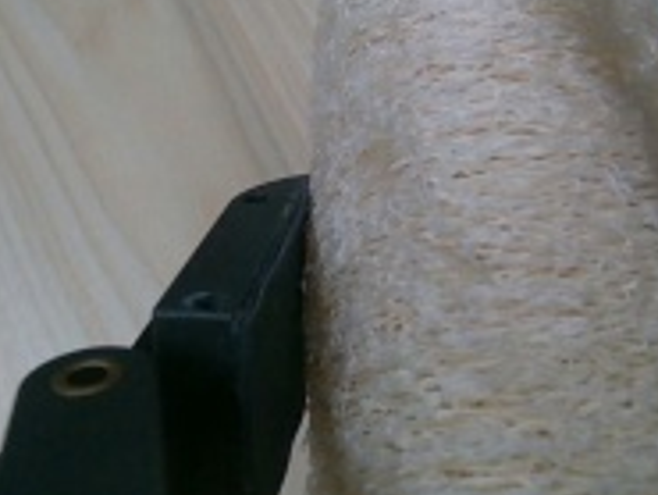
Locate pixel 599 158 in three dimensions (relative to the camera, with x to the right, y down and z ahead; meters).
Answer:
(0.027, -0.009, 0.075)

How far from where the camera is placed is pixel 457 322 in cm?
7.3

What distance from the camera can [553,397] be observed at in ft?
0.225

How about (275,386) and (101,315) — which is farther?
(101,315)

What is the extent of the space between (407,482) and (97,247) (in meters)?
0.125

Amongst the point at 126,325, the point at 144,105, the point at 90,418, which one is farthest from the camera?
the point at 144,105

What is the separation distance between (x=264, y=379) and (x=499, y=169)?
0.100 feet

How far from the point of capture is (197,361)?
0.071m

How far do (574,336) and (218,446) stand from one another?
0.111ft

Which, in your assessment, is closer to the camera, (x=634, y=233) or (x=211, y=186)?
(x=634, y=233)

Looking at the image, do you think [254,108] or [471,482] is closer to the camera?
[471,482]

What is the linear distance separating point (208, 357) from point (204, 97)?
0.428 ft

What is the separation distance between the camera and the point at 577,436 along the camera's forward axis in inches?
2.64

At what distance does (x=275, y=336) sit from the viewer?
79 mm

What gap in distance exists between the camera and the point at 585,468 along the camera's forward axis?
66 mm

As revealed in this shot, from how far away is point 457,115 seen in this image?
0.257ft

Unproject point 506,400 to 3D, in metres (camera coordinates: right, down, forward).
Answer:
(0.016, 0.014, 0.069)

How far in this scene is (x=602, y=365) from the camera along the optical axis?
0.069 m

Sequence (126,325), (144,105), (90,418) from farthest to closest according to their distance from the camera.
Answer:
(144,105) > (126,325) > (90,418)

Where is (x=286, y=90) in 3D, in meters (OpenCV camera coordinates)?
(-0.010, -0.038, 0.189)

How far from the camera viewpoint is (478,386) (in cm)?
7.0

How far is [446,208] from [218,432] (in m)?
0.030
